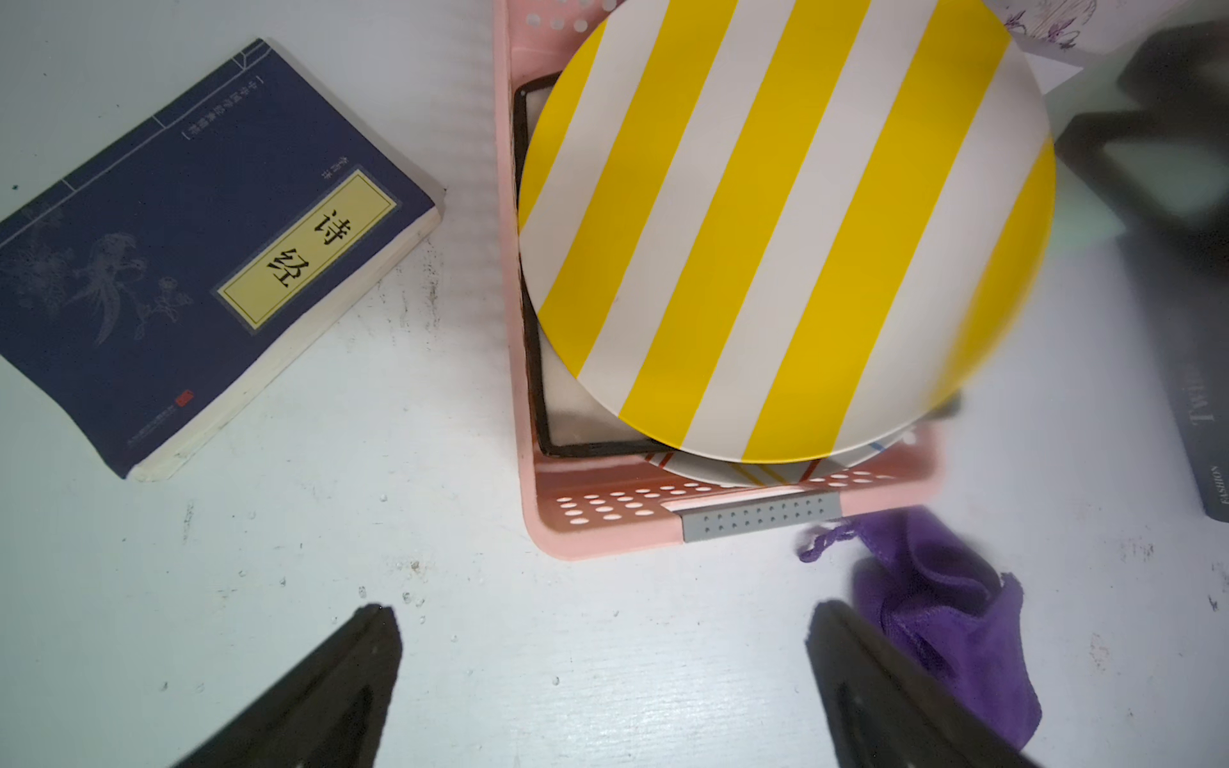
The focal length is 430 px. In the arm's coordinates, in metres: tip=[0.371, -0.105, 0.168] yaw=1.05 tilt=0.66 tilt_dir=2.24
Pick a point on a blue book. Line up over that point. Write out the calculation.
Blue book: at (199, 254)
Where the gripper would land: (554, 543)
Error right in the picture ≈ -0.169 m
Error up in the picture ≈ 0.126 m
Picture right, in the arm's axes = (cos(yaw), sin(yaw)) = (cos(1.05), sin(1.05)) = (0.498, 0.867)
Picture up, in the arm's axes = (-sin(yaw), cos(yaw)) = (-0.867, 0.498)
Move = error right × picture right + error up × picture up = -0.169 × (0.498, 0.867) + 0.126 × (-0.867, 0.498) = (-0.193, -0.084) m
Goal = tip + move = (0.371, -0.105) + (-0.193, -0.084) = (0.178, -0.189) m
Length of the move = √((-0.193)² + (-0.084)²) = 0.210 m
Lined up before the move (within 0.02 m)? 0.210 ≥ 0.02, so no
